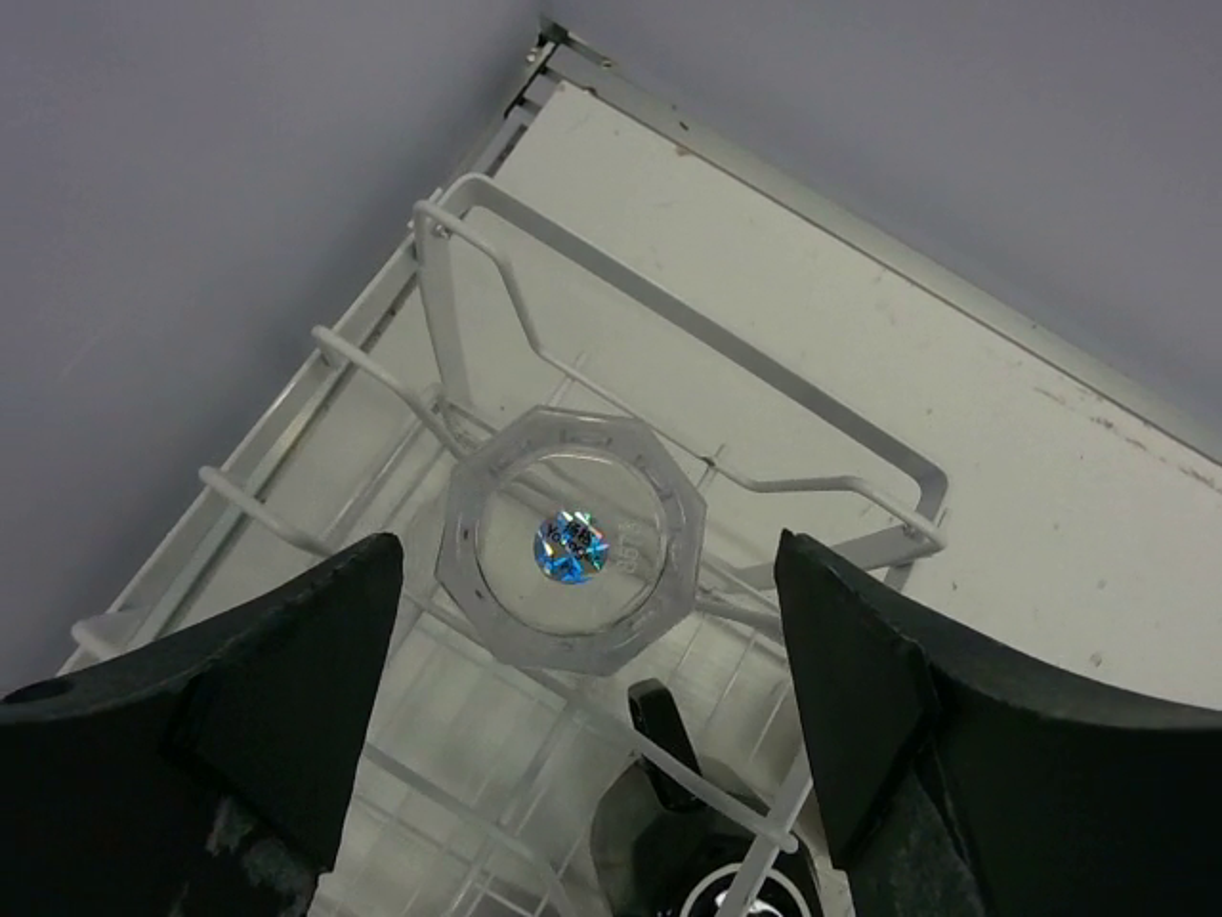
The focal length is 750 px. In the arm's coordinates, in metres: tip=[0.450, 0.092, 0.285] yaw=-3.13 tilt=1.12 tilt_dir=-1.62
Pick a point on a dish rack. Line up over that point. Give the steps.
Dish rack: at (493, 316)
Where the gripper would land: (581, 587)
Offset right in the image ≈ -0.032 m
Offset up in the image ≈ 0.187 m
Image right, in the arm's axes = (cos(yaw), sin(yaw)) = (cos(-3.13), sin(-3.13)) = (-1.000, -0.012)
Image up, in the arm's axes = (-sin(yaw), cos(yaw)) = (0.012, -1.000)
Move = offset right × image right + offset up × image up = -0.032 × (-1.000, -0.012) + 0.187 × (0.012, -1.000) = (0.034, -0.187) m
Goal = tip + move = (0.450, 0.092) + (0.034, -0.187) = (0.484, -0.095) m
Length of the move = √(0.034² + (-0.187)²) = 0.190 m
Lined up already (within 0.02 m)? 0.190 ≥ 0.02, so no
